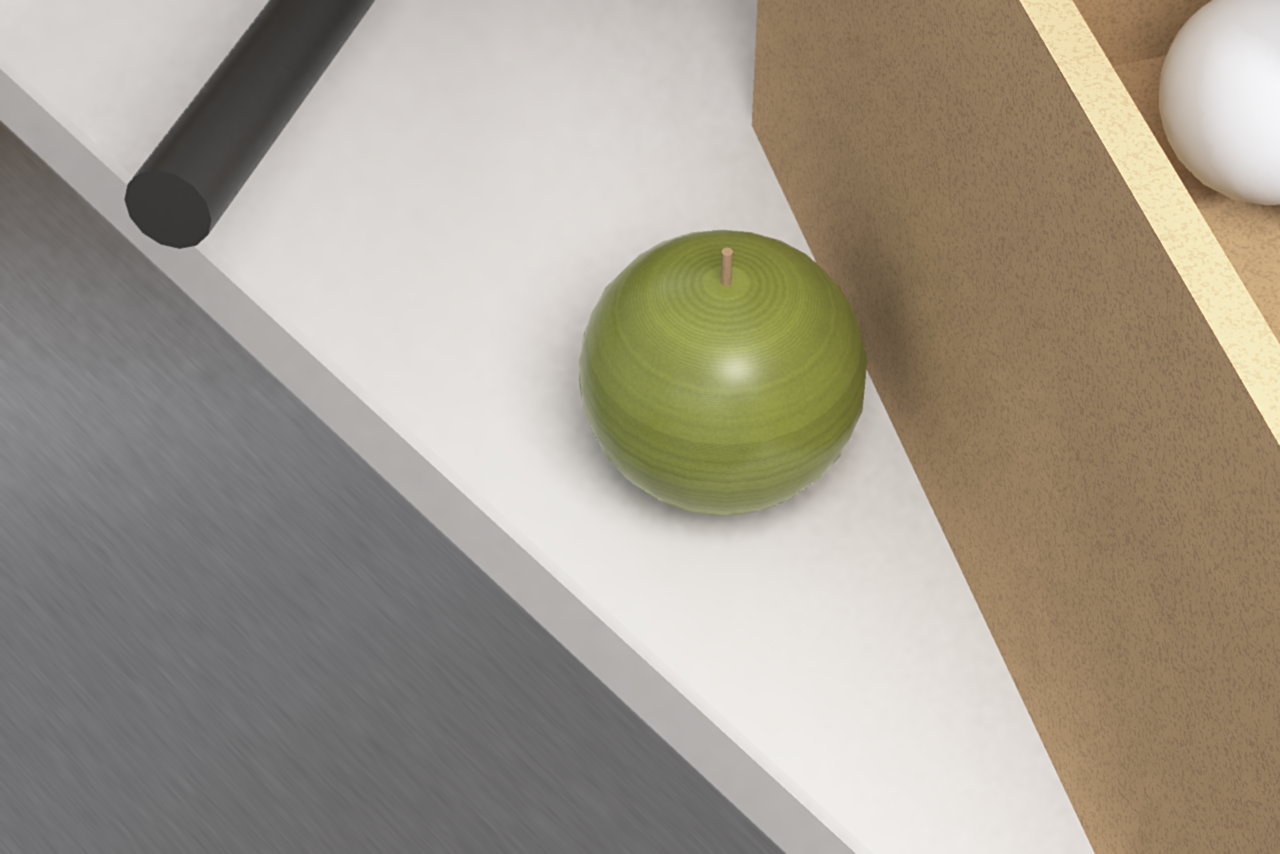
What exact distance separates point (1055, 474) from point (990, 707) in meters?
0.08

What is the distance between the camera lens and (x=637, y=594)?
648 millimetres

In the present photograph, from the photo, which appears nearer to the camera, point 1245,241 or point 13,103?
point 1245,241

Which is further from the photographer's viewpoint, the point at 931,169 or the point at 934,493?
the point at 934,493

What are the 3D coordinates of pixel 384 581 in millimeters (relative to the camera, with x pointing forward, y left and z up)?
(1571, 147, -89)

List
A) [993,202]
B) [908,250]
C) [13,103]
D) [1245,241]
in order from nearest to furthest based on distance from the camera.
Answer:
[993,202]
[908,250]
[1245,241]
[13,103]

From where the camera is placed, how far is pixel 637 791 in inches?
58.34

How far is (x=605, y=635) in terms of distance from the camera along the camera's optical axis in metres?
0.65

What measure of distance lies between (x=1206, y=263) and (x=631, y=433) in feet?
0.59

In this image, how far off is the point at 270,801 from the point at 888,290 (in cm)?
89.0

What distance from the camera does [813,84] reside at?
681mm

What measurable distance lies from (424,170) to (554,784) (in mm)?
791

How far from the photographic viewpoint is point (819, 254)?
0.71 metres

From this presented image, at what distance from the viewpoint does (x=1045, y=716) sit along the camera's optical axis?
615mm

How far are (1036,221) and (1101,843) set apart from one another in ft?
0.47

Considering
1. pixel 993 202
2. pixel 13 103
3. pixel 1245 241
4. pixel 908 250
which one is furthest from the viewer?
pixel 13 103

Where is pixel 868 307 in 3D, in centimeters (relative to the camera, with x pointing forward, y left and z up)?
(67.9, -5.7, 3.0)

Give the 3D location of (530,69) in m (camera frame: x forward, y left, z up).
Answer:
(0.764, 0.031, 0.100)

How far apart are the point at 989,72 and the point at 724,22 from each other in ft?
0.76

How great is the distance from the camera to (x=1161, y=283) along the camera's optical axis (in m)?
0.49

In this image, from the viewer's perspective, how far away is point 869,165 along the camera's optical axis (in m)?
0.65

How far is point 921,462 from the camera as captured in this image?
0.67m
